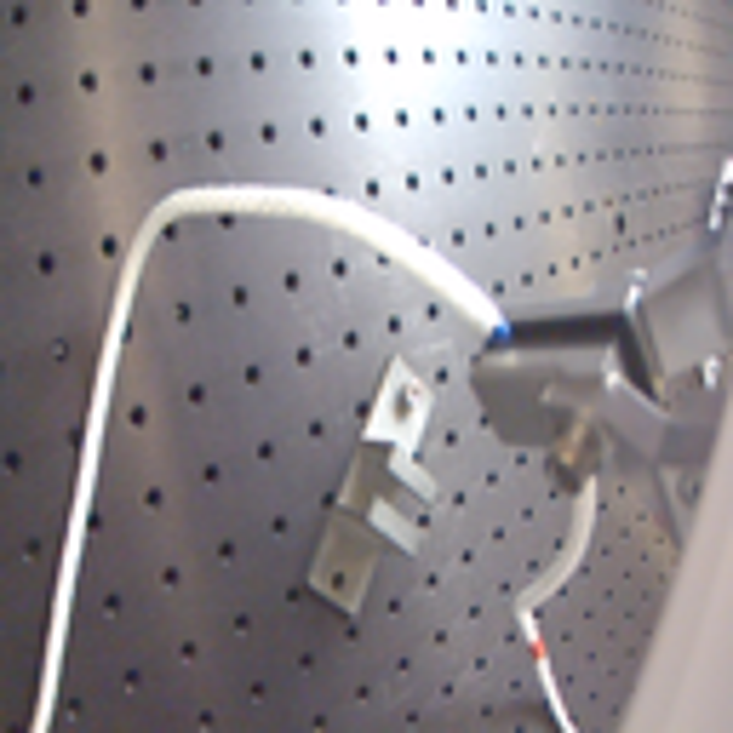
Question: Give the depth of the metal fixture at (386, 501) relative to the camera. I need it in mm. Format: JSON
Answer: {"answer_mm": 249}

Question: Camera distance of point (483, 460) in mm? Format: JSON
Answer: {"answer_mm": 317}

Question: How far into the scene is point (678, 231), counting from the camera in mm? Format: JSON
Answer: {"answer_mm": 456}

